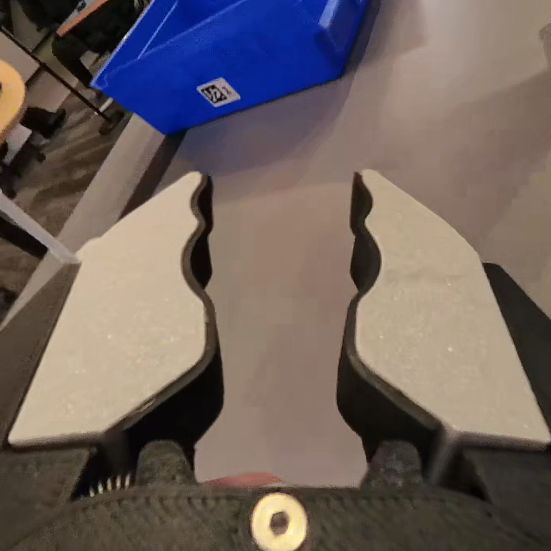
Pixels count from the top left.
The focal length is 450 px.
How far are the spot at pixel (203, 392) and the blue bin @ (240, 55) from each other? 373 mm.
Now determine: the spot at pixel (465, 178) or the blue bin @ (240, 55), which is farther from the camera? The blue bin @ (240, 55).
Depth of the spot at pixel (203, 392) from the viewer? 75 mm.
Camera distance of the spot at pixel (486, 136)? 254 mm.
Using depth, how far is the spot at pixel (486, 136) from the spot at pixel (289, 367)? 178 mm.
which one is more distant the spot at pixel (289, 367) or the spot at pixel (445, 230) The spot at pixel (289, 367).
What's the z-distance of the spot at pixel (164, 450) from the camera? 63 mm.
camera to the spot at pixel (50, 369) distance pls 73 mm.
